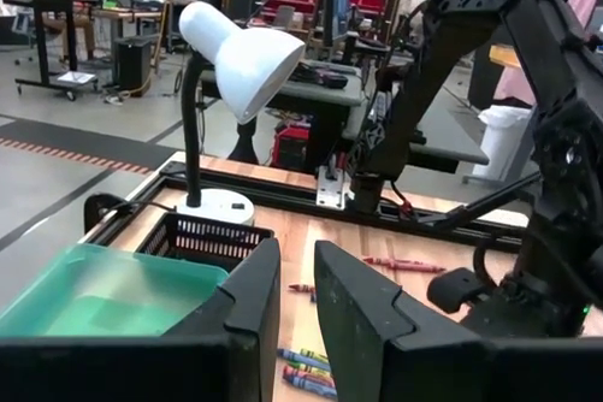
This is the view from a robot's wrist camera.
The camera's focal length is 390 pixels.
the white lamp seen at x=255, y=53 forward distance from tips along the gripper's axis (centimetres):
38.9
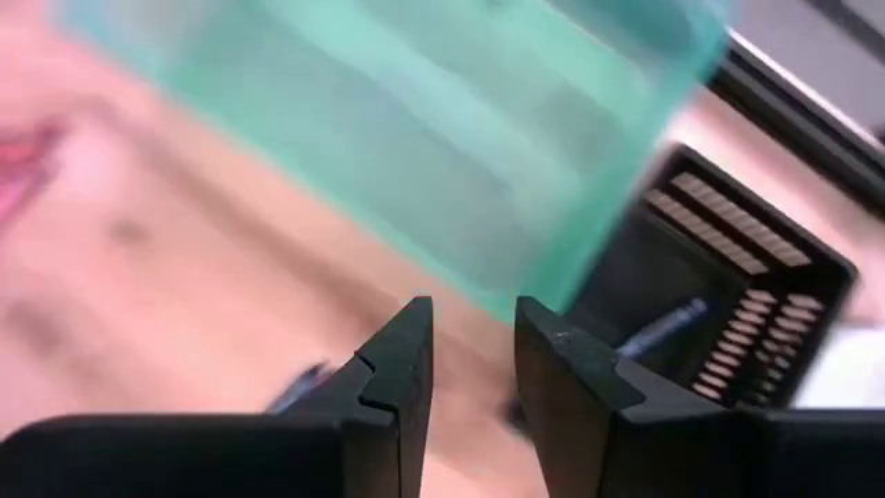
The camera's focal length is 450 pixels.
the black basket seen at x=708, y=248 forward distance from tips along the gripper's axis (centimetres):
14.7
